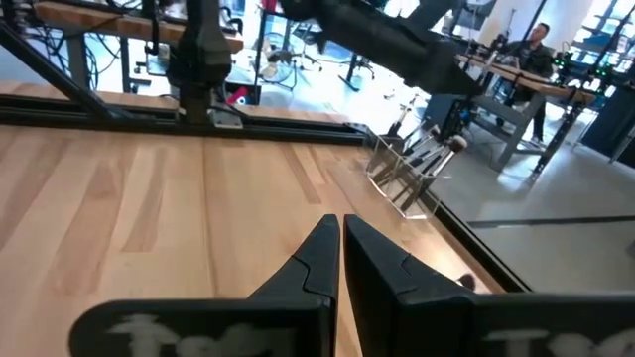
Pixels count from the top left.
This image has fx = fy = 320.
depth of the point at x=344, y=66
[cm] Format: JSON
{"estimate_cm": 470}
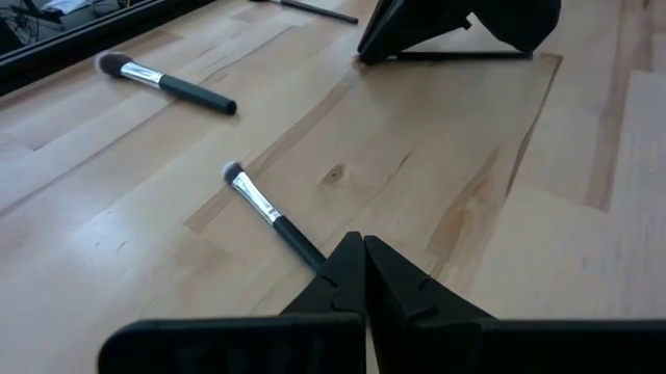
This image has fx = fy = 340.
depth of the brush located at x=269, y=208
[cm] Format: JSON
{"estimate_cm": 17}
